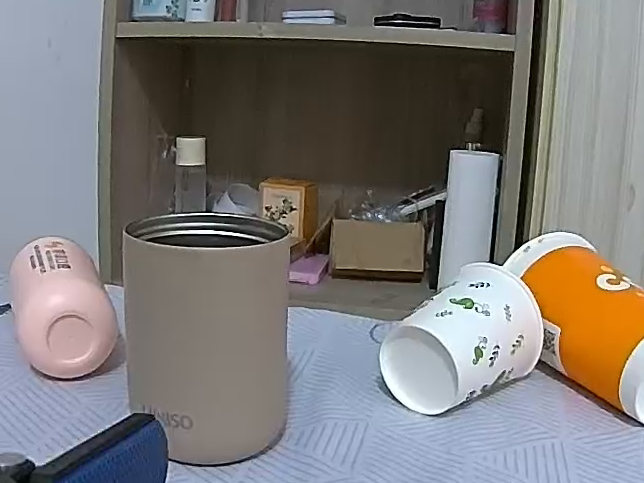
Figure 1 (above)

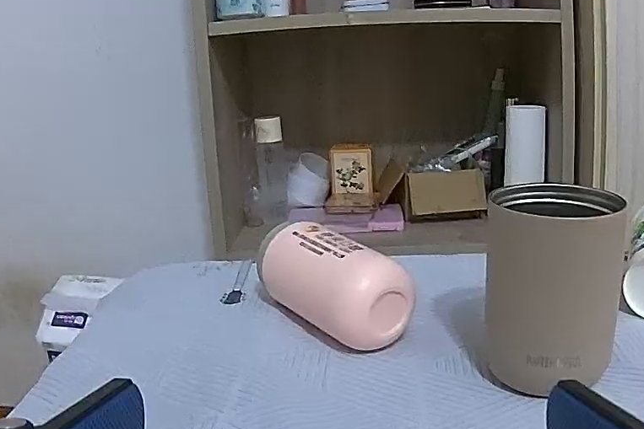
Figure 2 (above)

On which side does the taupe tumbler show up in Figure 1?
Left
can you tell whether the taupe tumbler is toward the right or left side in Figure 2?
Right
